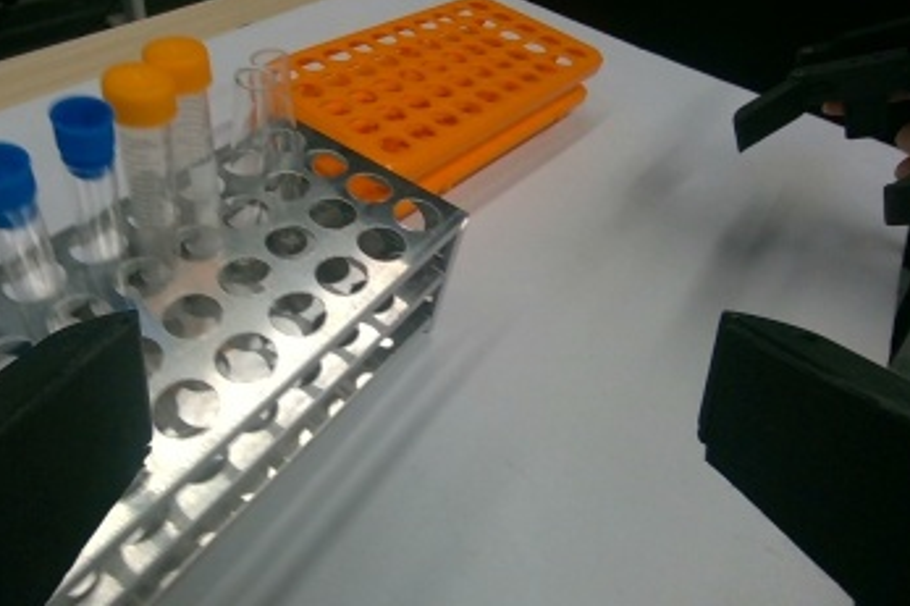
| estimated width of the orange cap @ 137,87 (inches) | 0.8 |
| the orange rack @ 431,87 distance from the orange cap @ 137,87 (inches) | 8.8 |
| the orange rack @ 431,87 observed depth (inches) | 13.9 |
